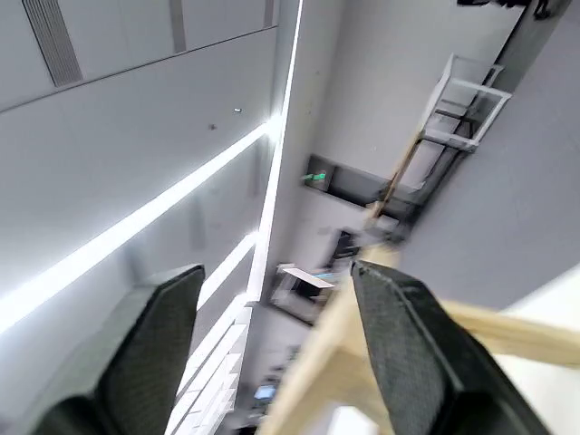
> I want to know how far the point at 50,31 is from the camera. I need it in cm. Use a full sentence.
The point at 50,31 sits 123.9 centimetres from the camera.
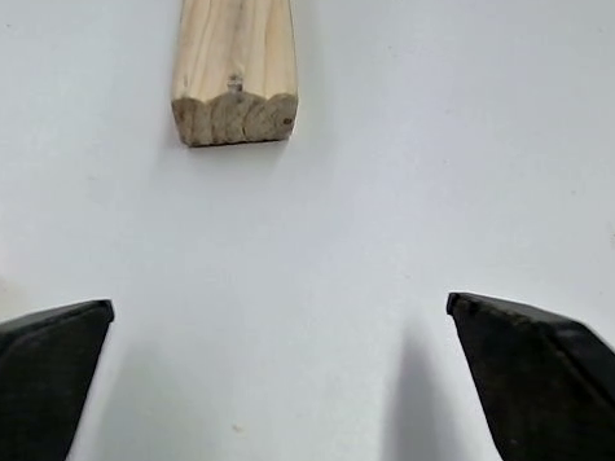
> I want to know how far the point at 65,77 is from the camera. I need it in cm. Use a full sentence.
The point at 65,77 sits 14.6 centimetres from the camera.
